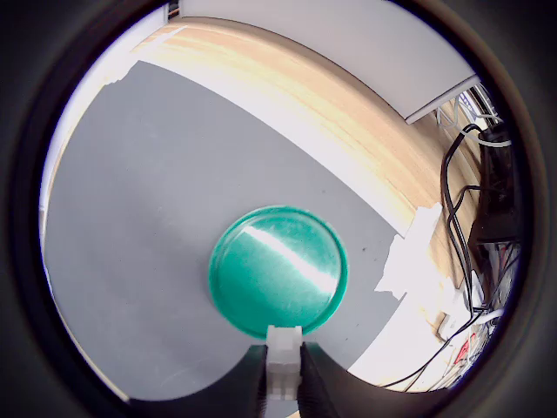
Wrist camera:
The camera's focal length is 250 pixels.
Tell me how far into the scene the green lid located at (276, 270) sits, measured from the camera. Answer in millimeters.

around 148 millimeters

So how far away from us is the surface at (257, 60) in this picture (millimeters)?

around 164 millimeters

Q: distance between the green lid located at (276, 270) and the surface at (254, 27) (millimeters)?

around 237 millimeters

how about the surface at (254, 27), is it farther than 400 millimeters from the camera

no

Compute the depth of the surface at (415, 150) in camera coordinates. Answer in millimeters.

around 176 millimeters

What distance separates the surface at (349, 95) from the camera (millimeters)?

around 172 millimeters

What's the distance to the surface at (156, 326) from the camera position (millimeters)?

around 135 millimeters

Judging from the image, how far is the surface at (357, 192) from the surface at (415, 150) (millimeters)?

around 80 millimeters

